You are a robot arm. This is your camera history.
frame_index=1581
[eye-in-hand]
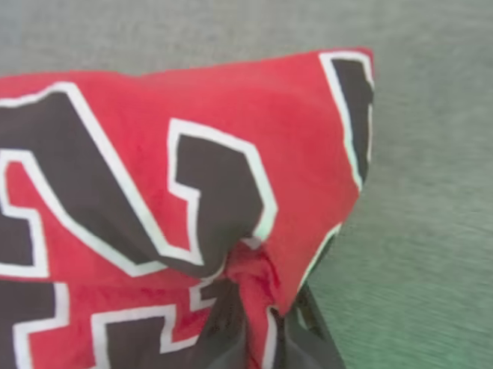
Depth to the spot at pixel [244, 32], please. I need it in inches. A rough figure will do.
6

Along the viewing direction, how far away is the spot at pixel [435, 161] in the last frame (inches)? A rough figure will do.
5

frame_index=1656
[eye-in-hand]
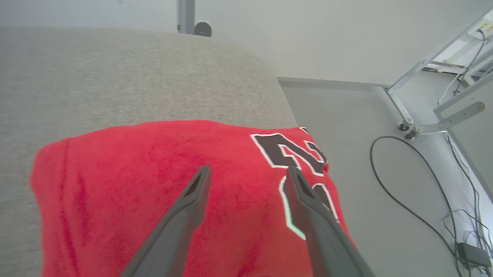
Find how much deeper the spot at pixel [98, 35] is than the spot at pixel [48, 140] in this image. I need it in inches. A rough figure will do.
4

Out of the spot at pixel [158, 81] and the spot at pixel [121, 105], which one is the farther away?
spot at pixel [158, 81]

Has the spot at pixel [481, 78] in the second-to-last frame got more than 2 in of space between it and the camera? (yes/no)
yes

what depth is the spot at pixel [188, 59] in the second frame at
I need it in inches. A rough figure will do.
10

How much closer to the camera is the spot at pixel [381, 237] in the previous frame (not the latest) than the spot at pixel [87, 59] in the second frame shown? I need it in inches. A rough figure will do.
3

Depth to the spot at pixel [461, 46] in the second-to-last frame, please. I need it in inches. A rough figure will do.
5

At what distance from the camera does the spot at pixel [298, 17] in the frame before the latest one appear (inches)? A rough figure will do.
6

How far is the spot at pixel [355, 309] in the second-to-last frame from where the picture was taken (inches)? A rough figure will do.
4

